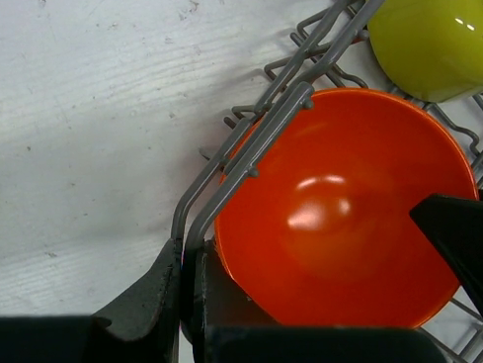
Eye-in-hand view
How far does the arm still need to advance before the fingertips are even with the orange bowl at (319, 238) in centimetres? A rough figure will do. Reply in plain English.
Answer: Counting only the direction the gripper points, the orange bowl at (319, 238) is ahead of the jaw tips by 3 cm.
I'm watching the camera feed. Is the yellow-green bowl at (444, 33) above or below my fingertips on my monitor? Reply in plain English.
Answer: In the photo, the yellow-green bowl at (444, 33) is above the fingertips.
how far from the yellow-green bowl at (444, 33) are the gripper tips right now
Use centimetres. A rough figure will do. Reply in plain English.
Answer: The yellow-green bowl at (444, 33) is located 16 cm from the end effector's fingertips.
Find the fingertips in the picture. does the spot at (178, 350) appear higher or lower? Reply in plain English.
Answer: In the picture, the spot at (178, 350) appears lower than the fingertips.
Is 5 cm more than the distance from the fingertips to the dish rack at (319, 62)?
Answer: no
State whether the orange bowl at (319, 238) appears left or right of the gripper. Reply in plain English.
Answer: Relative to the end effector, the orange bowl at (319, 238) falls on the right.
